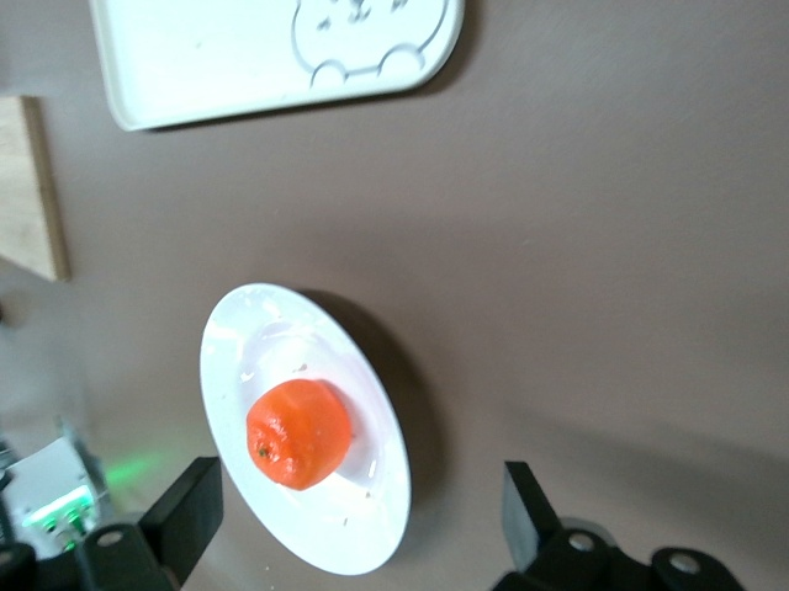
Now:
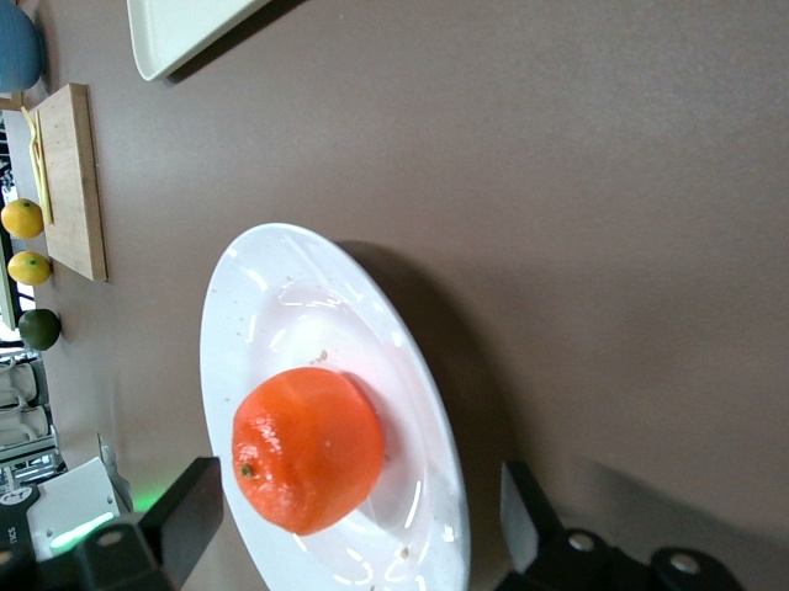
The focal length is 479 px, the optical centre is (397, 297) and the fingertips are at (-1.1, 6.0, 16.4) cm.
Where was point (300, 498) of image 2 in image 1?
[301, 467]
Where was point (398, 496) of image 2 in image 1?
[361, 459]
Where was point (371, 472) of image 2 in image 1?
[345, 446]
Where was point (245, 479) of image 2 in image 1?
[262, 458]
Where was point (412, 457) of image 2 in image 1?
[370, 434]
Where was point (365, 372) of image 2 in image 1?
[335, 380]
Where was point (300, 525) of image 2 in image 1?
[301, 484]
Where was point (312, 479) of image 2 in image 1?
[309, 455]
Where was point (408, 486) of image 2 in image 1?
[368, 453]
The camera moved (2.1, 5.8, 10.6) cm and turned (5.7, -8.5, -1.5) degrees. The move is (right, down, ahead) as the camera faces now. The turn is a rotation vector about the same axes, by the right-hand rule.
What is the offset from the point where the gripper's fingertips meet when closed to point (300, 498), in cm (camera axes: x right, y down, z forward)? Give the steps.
Match in image 1: (301, 467)
Lens distortion: small
With the camera's turn undone = (301, 467) rotated by (-5.7, 8.5, 1.5) degrees = (366, 517)
Parallax in x = 366 - 300 = 66 px
Pixels from centre = 366 - 397 = -31 px
Depth = (focal length * move right - pixels from centre * move ahead) / parallax = (479 * 2.1 - (-31) * 10.6) / 66 = (1005.9 - (-328.6)) / 66 = 1334.5 / 66 = 20.2 cm
Right of the camera = (x - centre x) * depth / focal length = (300 - 397) * 20.2 / 479 = -4.1 cm
Down from the camera = (y - centre y) * depth / focal length = (498 - 297) * 20.2 / 479 = 8.5 cm
From the fingertips = (right, down, depth) - fingertips = (-4.1, 8.5, 20.2) - (-1.1, 6.0, 16.4) = (-3.0, 2.5, 3.8) cm
If I closed now, would that point be between the fingertips? no
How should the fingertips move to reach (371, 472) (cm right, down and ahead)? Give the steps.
Match in image 1: (345, 446)
Lens distortion: small
With the camera's turn undone = (345, 446) rotated by (-5.7, 8.5, 1.5) degrees = (411, 499)
Parallax in x = 411 - 371 = 40 px
Pixels from centre = 411 - 397 = 14 px
Depth = (focal length * move right - pixels from centre * move ahead) / parallax = (479 * 2.1 - 14 * 10.6) / 40 = (1005.9 - 148.4) / 40 = 857.5 / 40 = 21.4 cm
Right of the camera = (x - centre x) * depth / focal length = (371 - 397) * 21.4 / 479 = -1.2 cm
Down from the camera = (y - centre y) * depth / focal length = (472 - 297) * 21.4 / 479 = 7.8 cm
From the fingertips = (right, down, depth) - fingertips = (-1.2, 7.8, 21.4) - (-1.1, 6.0, 16.4) = (-0.1, 1.8, 5.0) cm
If I closed now, would that point be between the fingertips? no
